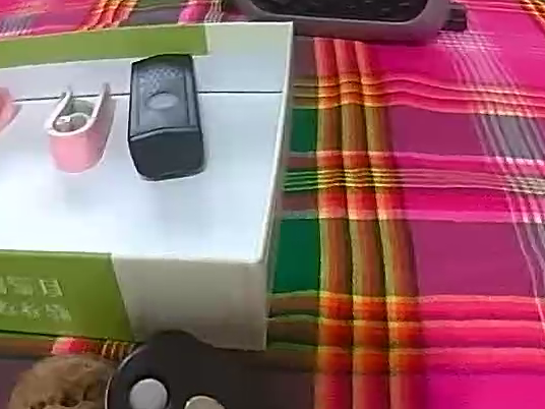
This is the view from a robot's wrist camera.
- Does the right side of the frame lie nearer to the black remote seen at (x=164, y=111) than the left side does?
= no
- If the camera pans steadily, which direction, left or right, makes the black remote drop out of view soonest?
= right
